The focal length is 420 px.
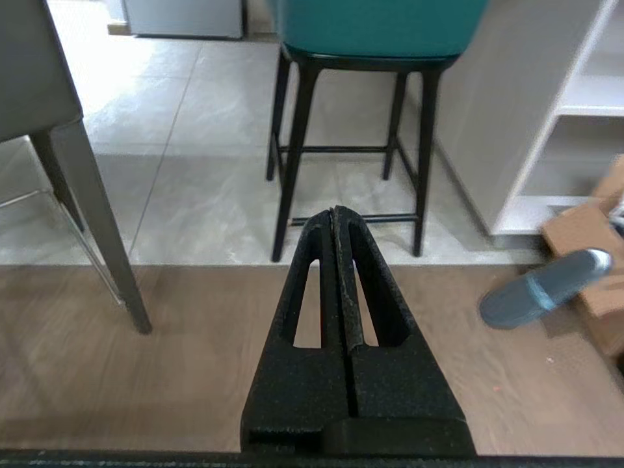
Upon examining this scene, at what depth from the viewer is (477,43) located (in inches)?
48.42

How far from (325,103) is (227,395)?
1384mm

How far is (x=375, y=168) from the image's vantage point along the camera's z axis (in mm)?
1541

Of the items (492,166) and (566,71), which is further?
(492,166)

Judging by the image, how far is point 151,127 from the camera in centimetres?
163.6

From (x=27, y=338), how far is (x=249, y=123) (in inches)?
43.60

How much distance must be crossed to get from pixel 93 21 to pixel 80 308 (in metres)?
2.15

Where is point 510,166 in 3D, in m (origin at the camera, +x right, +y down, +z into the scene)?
(0.494, -0.168, 1.064)

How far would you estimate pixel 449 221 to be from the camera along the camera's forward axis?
1341 mm

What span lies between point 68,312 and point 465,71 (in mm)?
1304

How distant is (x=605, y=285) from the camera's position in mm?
937

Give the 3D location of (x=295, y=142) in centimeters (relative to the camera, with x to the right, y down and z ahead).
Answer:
(-3.8, -20.6, 95.1)

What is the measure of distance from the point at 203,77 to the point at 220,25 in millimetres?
540

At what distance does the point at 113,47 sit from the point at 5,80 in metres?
1.97

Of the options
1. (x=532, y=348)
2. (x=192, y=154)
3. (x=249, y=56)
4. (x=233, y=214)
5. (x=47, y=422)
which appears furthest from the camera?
(x=249, y=56)

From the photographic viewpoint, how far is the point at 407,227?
130.8cm

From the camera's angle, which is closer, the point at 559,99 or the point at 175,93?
the point at 559,99

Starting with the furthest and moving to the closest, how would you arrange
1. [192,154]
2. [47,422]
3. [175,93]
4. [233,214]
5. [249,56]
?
1. [249,56]
2. [175,93]
3. [192,154]
4. [233,214]
5. [47,422]

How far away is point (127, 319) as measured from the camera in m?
0.99

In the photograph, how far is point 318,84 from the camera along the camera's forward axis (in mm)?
2018

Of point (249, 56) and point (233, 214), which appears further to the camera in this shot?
point (249, 56)

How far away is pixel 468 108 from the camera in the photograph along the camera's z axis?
4.217 feet

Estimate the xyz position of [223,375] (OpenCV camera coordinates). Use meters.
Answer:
(-0.193, 0.307, 0.908)
